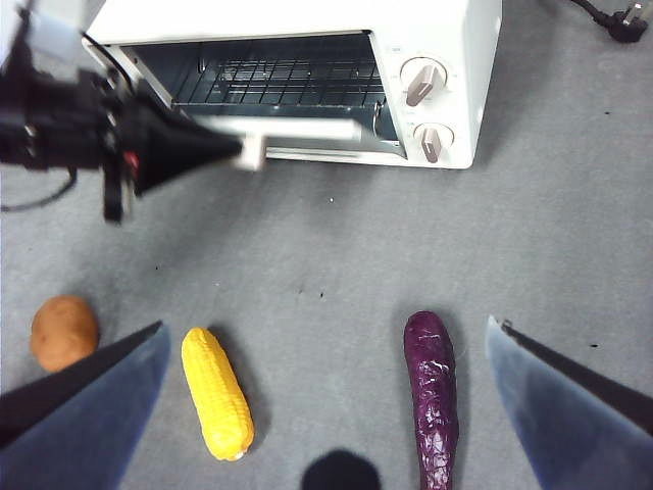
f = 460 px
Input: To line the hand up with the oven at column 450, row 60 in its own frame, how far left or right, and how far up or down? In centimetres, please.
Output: right 8.6 cm, up 7.5 cm
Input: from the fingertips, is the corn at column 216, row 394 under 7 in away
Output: no
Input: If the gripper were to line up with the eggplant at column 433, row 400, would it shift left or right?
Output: right
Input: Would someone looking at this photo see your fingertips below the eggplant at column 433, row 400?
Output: no
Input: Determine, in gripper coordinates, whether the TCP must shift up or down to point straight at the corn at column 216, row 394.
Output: down
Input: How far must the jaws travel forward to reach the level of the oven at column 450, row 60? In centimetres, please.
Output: about 25.0 cm
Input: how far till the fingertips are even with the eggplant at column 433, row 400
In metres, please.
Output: about 0.180 m
